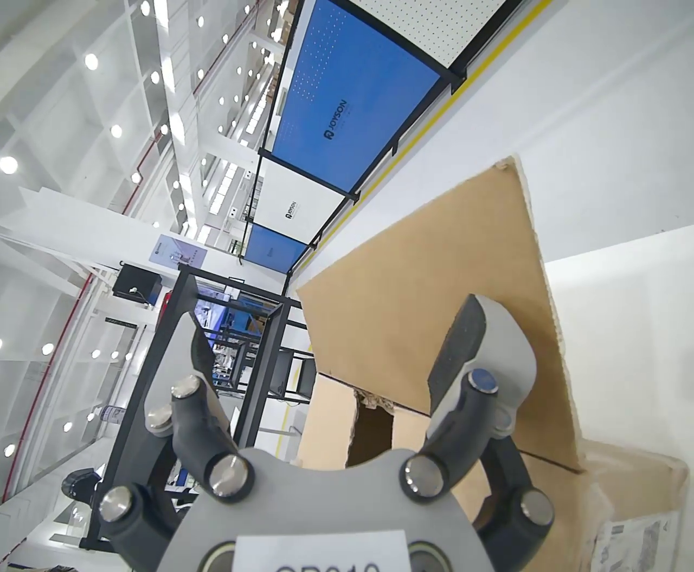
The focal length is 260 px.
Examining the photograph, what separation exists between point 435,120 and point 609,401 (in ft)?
7.668

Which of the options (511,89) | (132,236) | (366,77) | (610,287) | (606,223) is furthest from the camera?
(132,236)

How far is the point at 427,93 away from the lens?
1.980 m

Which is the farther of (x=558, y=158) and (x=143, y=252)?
(x=143, y=252)

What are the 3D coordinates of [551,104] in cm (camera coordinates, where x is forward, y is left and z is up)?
(106.6, -91.5, 78.2)

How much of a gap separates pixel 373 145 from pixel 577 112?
1.837m

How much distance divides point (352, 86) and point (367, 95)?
138mm

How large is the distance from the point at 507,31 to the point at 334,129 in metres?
1.459

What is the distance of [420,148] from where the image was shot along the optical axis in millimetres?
2088

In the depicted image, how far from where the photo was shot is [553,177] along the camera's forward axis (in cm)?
97.3

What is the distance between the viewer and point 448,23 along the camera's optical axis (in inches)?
59.89

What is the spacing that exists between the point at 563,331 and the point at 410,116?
8.081 ft

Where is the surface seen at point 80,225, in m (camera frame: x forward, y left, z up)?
(2.801, 2.934, 0.653)

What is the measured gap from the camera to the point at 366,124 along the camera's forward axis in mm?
2325

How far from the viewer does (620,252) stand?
8.58 inches

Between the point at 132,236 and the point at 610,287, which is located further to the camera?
the point at 132,236

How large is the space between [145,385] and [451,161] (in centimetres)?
186.5

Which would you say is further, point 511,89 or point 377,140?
point 377,140

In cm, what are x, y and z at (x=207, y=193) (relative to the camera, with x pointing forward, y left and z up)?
(546.1, 282.9, 187.5)

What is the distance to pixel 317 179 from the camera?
3.028 metres

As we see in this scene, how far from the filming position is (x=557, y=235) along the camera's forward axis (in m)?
0.900

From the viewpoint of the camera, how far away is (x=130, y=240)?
2.936 meters

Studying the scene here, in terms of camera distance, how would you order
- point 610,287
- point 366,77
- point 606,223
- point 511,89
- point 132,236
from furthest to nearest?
point 132,236, point 366,77, point 511,89, point 606,223, point 610,287
